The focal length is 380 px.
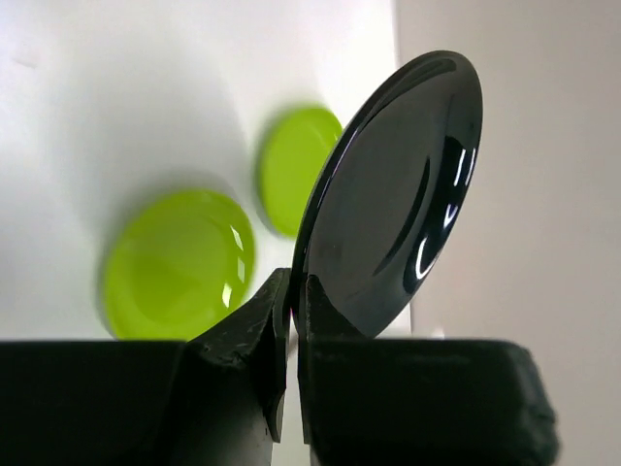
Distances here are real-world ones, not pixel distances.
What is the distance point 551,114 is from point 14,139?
0.548m

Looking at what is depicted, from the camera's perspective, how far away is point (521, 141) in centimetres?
51.3

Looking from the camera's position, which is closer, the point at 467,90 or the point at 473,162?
the point at 467,90

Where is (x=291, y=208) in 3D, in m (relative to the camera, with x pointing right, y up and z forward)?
(-0.021, 0.031, 0.421)

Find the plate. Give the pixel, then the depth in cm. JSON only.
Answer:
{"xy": [398, 194], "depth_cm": 18.1}

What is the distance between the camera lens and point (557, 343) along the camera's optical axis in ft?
2.094

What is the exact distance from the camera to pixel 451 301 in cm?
74.0

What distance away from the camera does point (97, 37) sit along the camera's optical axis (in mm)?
242

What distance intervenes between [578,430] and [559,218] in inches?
17.72

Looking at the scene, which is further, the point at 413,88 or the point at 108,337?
the point at 108,337

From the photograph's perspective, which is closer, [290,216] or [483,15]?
[290,216]

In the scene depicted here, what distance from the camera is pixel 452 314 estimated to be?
29.74 inches

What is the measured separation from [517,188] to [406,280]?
41.8 cm

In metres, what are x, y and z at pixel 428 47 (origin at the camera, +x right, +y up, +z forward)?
(0.164, 0.264, 0.526)

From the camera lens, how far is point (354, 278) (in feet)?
0.601

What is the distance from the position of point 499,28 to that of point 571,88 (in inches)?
4.42

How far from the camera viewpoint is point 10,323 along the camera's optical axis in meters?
0.240

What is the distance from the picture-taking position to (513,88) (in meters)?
0.485
